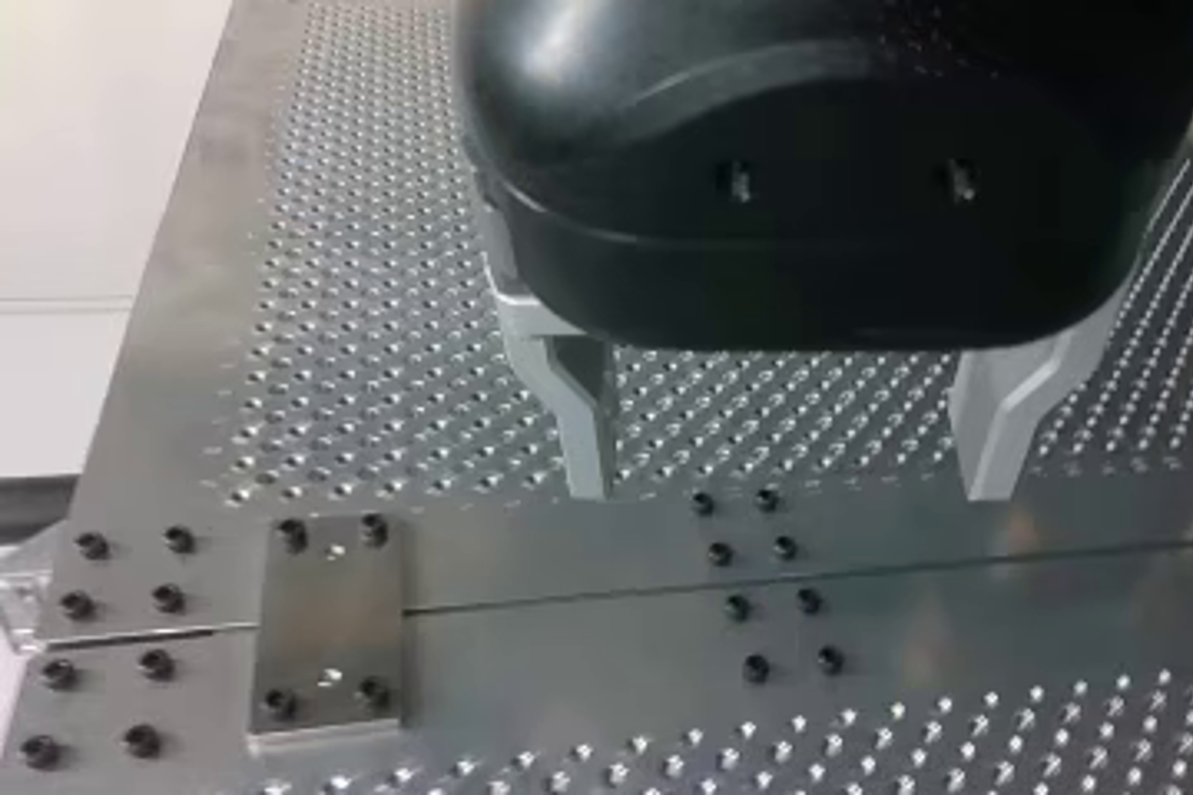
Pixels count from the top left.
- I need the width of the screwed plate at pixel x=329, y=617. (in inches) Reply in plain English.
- Somewhere near 1.9 in.
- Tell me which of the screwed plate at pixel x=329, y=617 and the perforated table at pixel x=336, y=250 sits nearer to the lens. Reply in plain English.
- It's the screwed plate.
